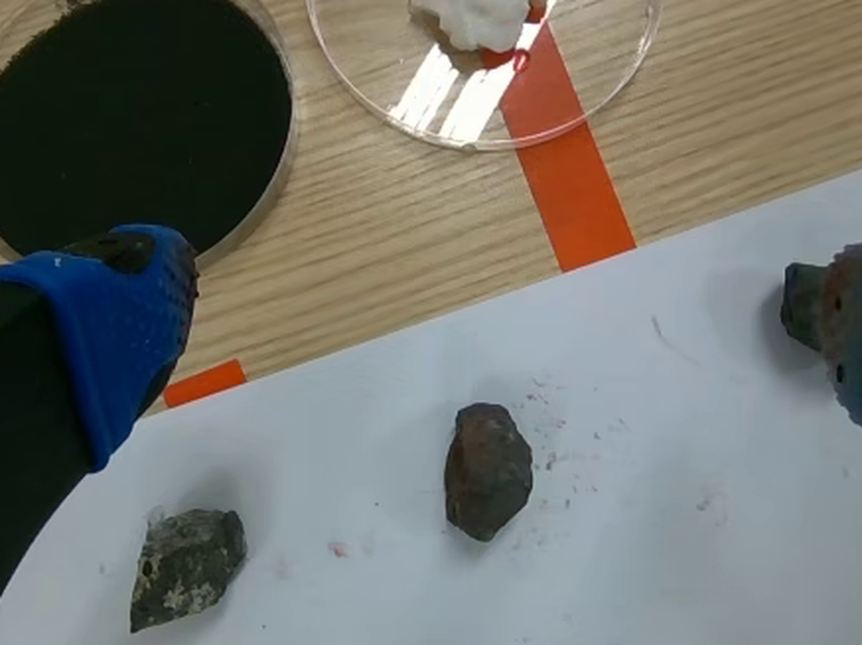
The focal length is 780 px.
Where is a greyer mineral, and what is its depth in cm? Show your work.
Pixel: (188, 565)
Opposite edges: (188, 511), (188, 614)
Apparent size = 614 - 511 = 103 px
Physical size ~ 2.3 cm
Distance = focal length * physical size / apparent size = 780 * 2.3 / 103 = 17.4 cm
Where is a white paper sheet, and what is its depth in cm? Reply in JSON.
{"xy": [671, 600], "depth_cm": 17.9}
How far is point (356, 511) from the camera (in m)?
0.181
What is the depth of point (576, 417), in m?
0.186
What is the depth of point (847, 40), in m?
0.203
